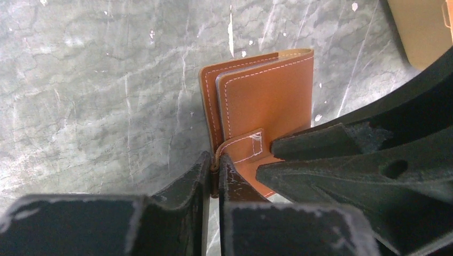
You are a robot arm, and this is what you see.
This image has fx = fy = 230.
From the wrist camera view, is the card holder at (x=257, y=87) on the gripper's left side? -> No
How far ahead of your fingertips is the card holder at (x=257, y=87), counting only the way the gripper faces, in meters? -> 0.028
